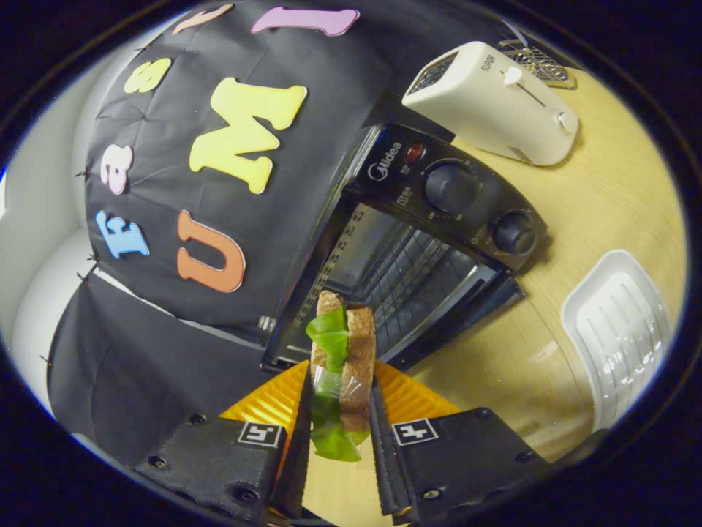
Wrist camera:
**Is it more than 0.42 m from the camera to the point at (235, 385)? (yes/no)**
Yes.

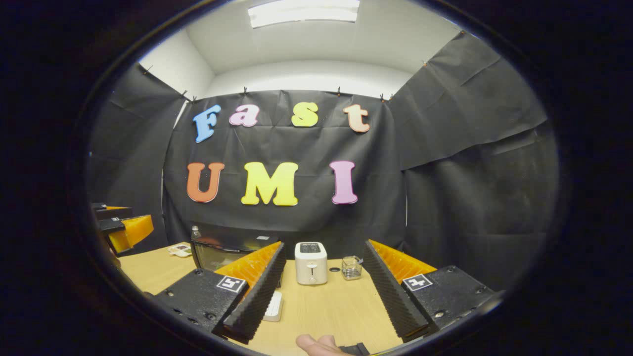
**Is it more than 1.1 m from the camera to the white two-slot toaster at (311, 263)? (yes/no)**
No.

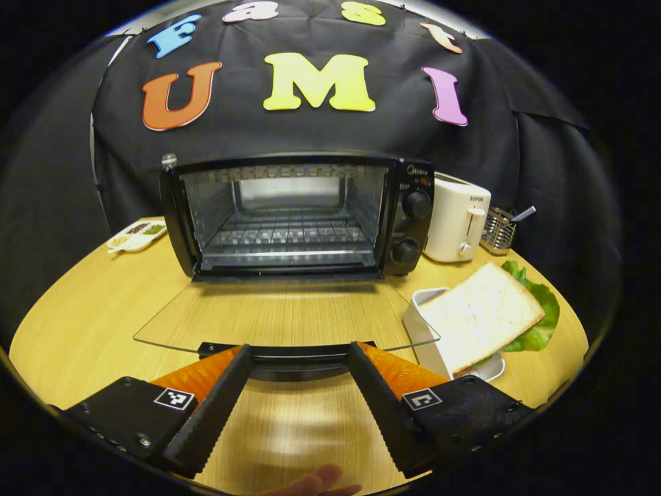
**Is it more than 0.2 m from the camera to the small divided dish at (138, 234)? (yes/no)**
Yes.

